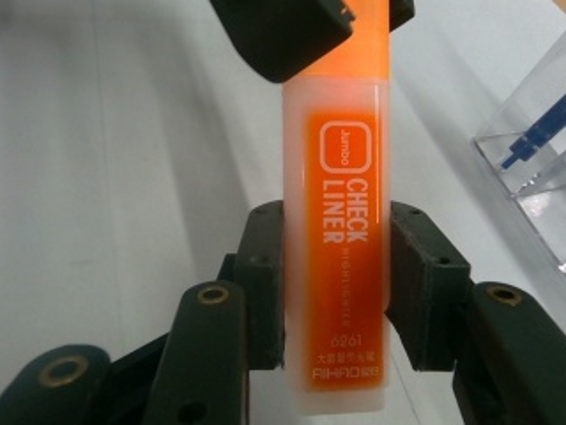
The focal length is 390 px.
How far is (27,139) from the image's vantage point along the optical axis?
164mm

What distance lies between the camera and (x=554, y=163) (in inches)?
6.87

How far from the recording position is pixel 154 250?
150mm

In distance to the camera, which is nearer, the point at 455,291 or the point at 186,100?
the point at 455,291

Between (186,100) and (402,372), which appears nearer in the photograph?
(402,372)

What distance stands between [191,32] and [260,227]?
0.583ft

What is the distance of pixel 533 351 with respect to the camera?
54mm

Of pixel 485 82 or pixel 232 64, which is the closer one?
pixel 232 64

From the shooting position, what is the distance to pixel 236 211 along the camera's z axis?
0.165m

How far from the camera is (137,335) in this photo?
13.2cm

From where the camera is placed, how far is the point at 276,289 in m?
0.071

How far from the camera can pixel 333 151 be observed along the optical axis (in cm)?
8.1

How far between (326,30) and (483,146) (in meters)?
0.182

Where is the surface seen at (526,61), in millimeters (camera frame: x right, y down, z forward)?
(183, -114, 279)

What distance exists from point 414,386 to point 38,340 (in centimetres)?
13.0

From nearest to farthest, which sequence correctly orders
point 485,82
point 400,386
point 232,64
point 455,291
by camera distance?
point 455,291
point 400,386
point 232,64
point 485,82

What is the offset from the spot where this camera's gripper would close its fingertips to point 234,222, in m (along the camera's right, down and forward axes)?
(-0.034, -0.002, 0.051)

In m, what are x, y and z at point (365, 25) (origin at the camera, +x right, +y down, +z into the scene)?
(0.018, -0.041, 0.084)

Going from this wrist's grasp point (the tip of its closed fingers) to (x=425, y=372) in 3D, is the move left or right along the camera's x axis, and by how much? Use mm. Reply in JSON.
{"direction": "right", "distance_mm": 40}

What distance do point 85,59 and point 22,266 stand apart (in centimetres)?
11.1

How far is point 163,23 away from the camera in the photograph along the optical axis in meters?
0.220

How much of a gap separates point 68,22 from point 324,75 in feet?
0.614

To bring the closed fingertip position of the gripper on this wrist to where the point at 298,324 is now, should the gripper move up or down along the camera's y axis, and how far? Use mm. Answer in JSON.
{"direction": "down", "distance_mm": 18}

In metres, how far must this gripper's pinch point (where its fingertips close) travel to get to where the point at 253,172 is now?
0.075

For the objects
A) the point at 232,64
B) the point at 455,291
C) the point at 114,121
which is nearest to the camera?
the point at 455,291

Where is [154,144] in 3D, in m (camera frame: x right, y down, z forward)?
(-0.057, -0.031, 0.175)

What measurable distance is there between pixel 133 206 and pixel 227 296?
10.4 cm
